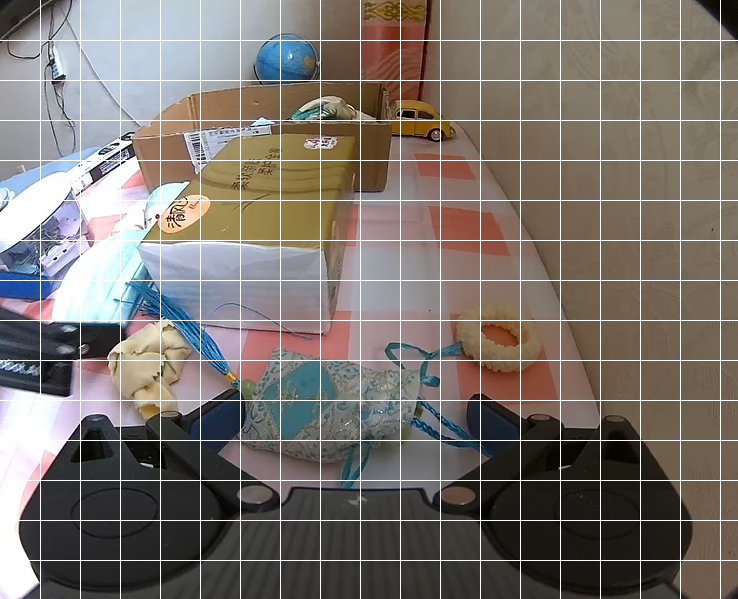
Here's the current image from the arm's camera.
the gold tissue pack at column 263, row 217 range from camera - 14.8 centimetres.
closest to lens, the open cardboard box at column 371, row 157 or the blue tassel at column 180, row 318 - The blue tassel.
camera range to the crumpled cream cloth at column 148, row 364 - 14.1 centimetres.
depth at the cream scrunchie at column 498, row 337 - 17.8 centimetres.
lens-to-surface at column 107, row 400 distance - 14.7 centimetres.
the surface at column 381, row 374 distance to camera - 12.6 centimetres.
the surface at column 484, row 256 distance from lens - 22.6 centimetres.
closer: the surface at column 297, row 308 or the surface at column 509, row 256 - The surface at column 297, row 308.
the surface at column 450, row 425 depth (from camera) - 14.5 centimetres.
